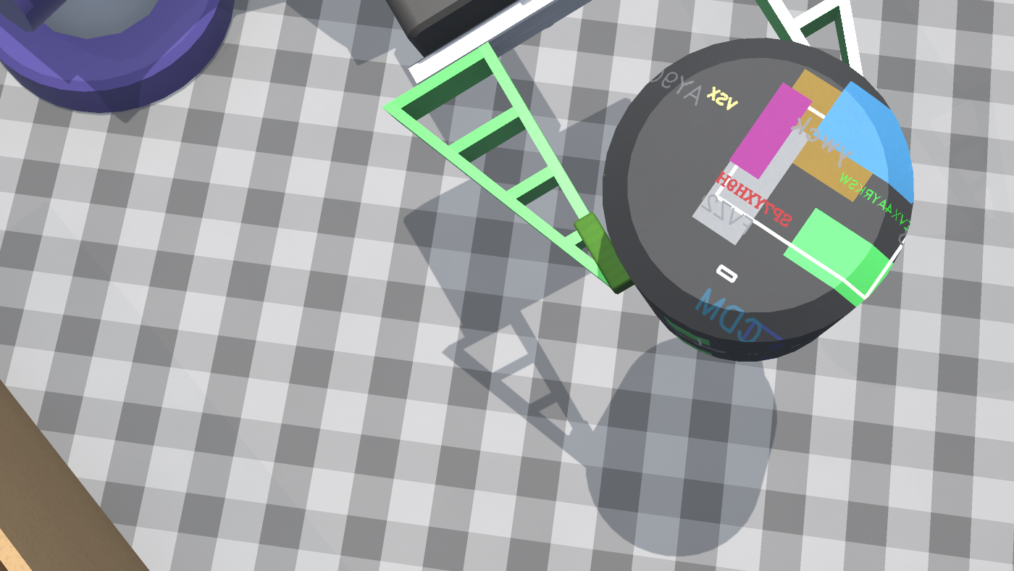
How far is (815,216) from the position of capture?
11.82 inches

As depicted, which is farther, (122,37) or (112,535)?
(122,37)

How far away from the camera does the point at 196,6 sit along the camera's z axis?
729 mm

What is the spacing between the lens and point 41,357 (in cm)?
71.2

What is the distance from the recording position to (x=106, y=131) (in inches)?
29.43

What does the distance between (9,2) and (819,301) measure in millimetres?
456

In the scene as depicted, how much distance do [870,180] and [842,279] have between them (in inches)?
0.86

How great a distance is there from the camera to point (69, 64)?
0.721m

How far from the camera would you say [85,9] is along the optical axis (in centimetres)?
69.7

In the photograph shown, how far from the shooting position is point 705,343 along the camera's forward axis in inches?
14.09

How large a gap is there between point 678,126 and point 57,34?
0.507 m

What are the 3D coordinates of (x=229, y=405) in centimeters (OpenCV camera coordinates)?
(-13.9, 6.0, 70.4)

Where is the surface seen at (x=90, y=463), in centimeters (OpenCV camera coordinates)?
(-20.6, 8.8, 69.6)

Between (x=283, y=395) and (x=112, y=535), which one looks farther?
(x=283, y=395)

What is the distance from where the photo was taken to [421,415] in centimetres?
70.2

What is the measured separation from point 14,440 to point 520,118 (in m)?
0.340

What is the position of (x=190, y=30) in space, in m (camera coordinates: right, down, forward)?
(-0.163, -0.131, 0.725)

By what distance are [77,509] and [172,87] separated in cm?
23.5

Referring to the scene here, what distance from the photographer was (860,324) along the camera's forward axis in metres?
0.714

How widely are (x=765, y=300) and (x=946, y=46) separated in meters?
0.510
